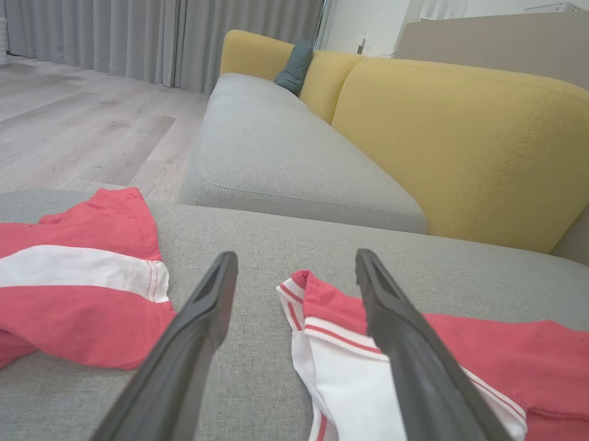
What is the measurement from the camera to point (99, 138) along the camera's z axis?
4.958 feet

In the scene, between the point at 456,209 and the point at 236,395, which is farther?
the point at 456,209

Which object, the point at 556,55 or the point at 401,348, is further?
the point at 556,55

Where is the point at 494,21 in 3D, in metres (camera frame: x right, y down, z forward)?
(0.713, -0.710, 1.058)

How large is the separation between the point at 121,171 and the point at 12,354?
1248 mm

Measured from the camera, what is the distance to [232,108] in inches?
42.54

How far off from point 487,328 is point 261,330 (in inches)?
8.59

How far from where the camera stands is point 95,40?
2.950 metres

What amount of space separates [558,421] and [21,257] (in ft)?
1.279

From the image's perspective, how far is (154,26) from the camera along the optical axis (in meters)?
3.004

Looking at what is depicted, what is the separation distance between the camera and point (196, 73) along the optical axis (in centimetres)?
329.7

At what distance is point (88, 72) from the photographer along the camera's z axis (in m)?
2.913

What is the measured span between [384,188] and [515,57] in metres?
0.717

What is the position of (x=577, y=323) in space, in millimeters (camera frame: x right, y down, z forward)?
(342, 124, 342)

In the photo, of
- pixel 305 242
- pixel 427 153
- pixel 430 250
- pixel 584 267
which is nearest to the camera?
pixel 305 242

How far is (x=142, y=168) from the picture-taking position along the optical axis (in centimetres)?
132.8

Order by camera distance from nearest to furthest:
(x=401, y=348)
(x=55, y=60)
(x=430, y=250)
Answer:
1. (x=401, y=348)
2. (x=430, y=250)
3. (x=55, y=60)

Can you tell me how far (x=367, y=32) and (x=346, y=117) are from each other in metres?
1.096

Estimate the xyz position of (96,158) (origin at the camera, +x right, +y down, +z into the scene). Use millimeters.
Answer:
(-858, -267, 1292)

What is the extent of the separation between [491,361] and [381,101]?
1.056 m

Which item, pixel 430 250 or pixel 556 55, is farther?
pixel 556 55

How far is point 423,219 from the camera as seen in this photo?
718 millimetres

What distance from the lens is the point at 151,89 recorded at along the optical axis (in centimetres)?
292.5
